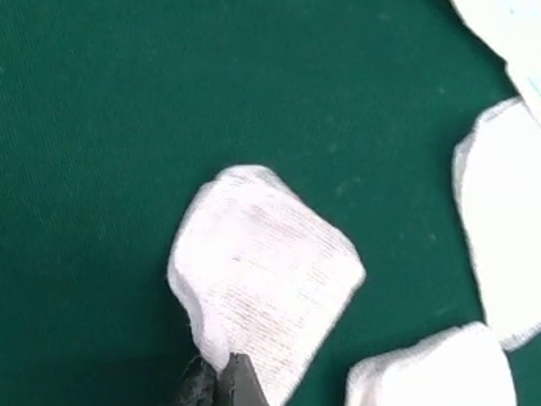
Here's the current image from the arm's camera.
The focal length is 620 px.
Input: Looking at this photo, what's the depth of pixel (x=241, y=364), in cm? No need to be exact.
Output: 13 centimeters
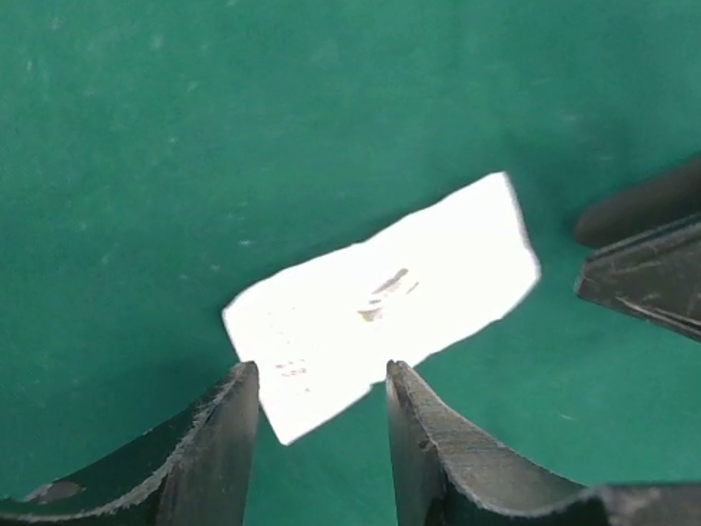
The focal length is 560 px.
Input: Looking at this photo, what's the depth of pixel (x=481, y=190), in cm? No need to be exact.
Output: 21 centimeters
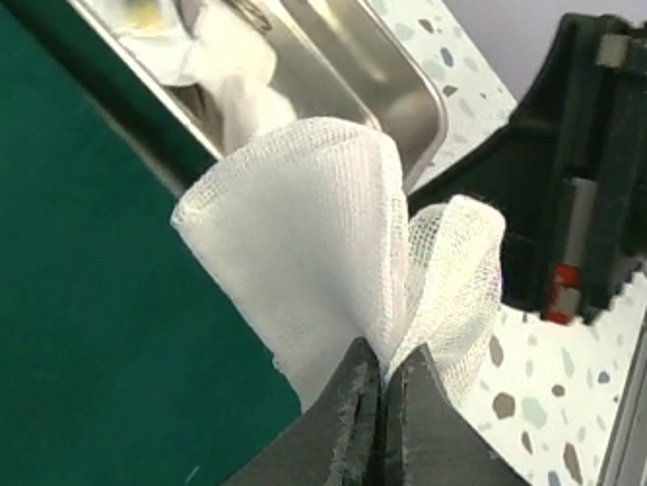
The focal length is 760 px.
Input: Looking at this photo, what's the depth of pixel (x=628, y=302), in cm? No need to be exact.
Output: 58 centimeters
